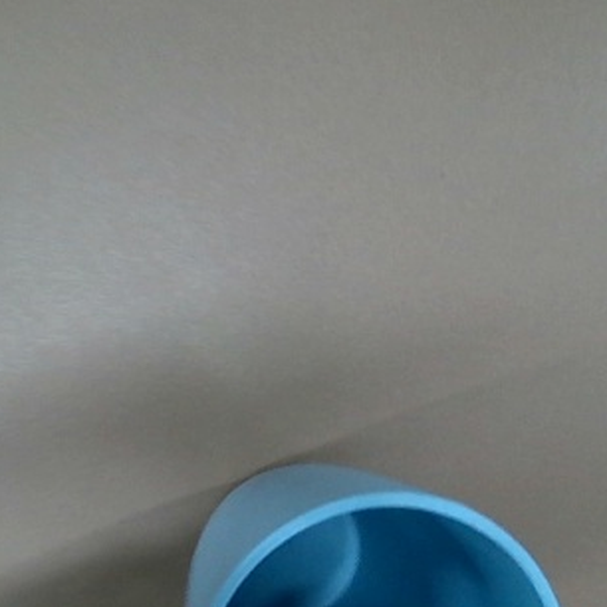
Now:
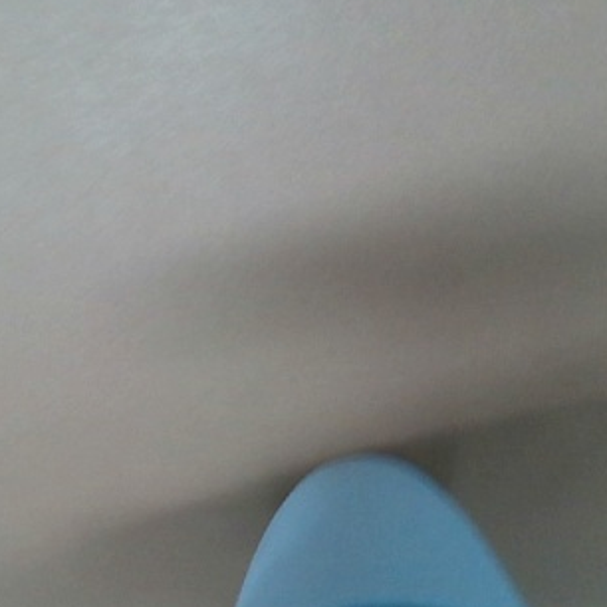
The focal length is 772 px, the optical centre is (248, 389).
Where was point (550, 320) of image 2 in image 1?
out of view
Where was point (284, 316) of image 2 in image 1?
out of view
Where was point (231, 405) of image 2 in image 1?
out of view
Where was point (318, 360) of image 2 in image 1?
out of view
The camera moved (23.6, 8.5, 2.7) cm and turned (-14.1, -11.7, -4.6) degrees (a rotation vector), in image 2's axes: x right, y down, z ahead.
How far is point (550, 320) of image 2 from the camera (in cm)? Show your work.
Match in image 1: out of view, so can't triangulate
Depth by eye ≈ 23.7 cm
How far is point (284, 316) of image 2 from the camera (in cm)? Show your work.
Match in image 1: out of view, so can't triangulate
Depth by eye ≈ 24.3 cm
